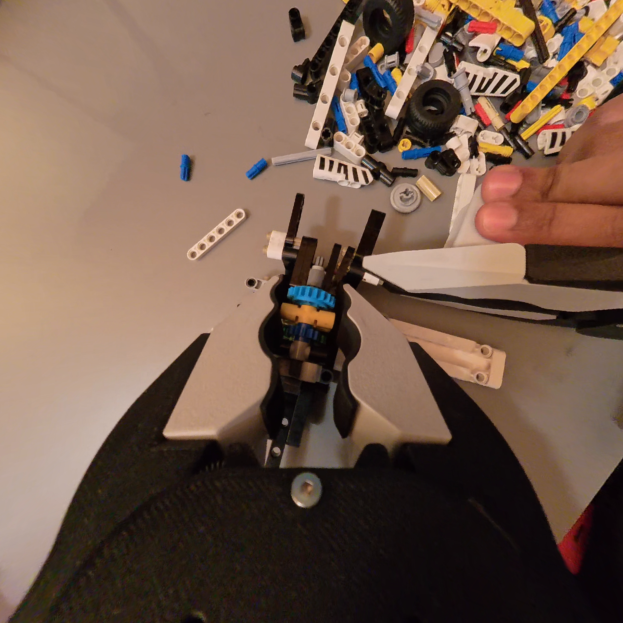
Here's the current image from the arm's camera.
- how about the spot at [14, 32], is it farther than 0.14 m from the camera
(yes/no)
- yes
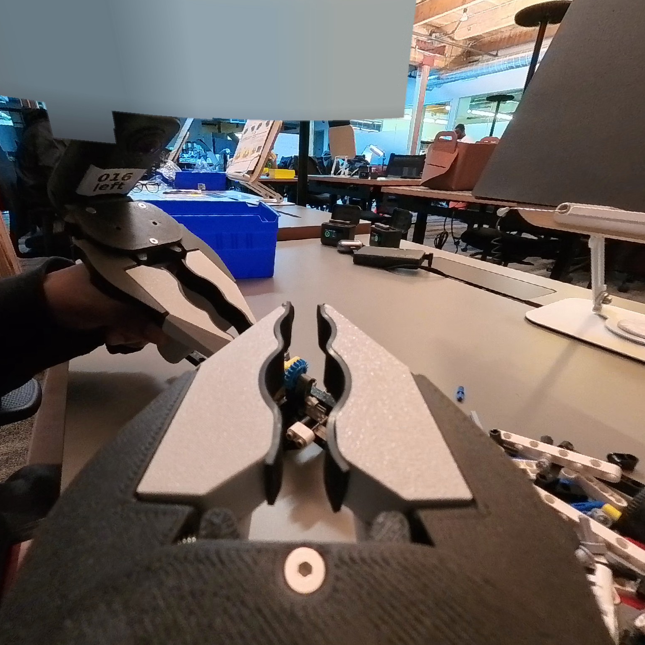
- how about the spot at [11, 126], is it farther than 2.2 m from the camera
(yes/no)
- yes
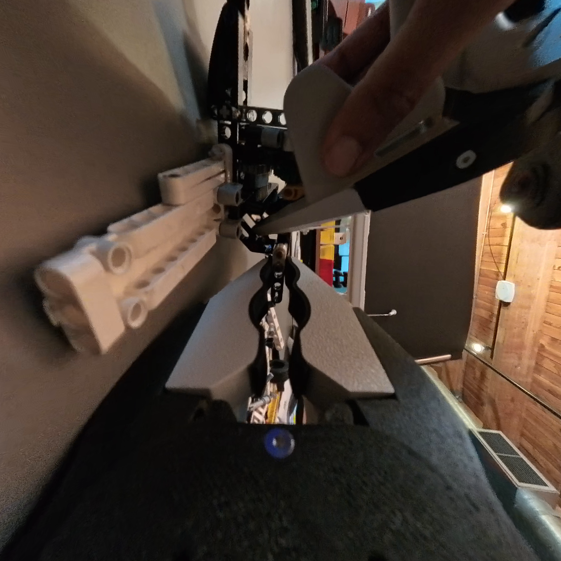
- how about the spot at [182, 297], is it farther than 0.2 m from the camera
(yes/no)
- no
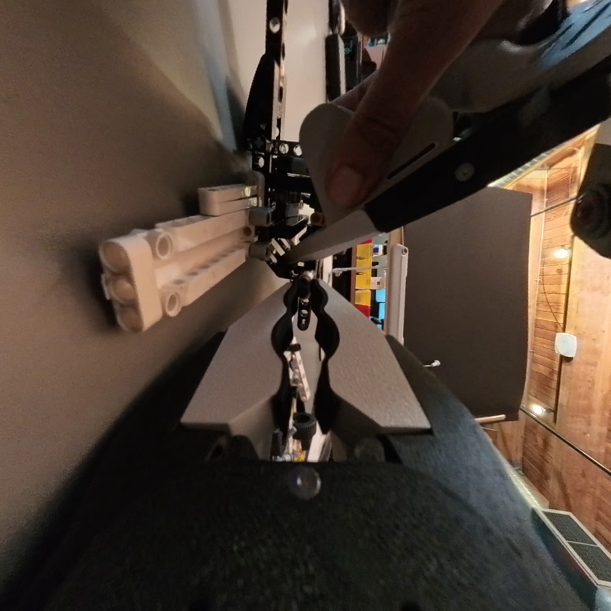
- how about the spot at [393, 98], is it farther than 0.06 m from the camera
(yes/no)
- yes
